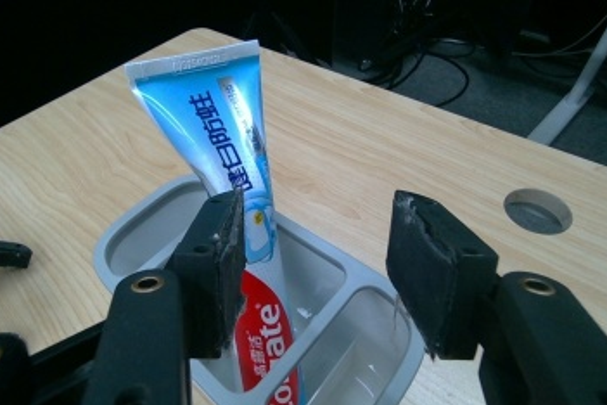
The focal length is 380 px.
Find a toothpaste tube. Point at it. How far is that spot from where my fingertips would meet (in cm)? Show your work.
Where the fingertips would meet: at (316, 229), depth ≈ 11.2 cm
Toothpaste tube: at (196, 90), depth ≈ 14.3 cm
Ahead = object depth − fingertip depth = 14.3 − 11.2 = 3.1 cm
Right of the fingertips ≈ -4.3 cm
Down from the fingertips ≈ -5.1 cm
Distance = √(ahead² + right² + down²) = √(3.1² + (-4.3)² + (-5.1)²) = 7.4 cm
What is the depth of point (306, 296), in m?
0.19
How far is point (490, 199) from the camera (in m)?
0.32
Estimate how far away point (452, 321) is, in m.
0.07
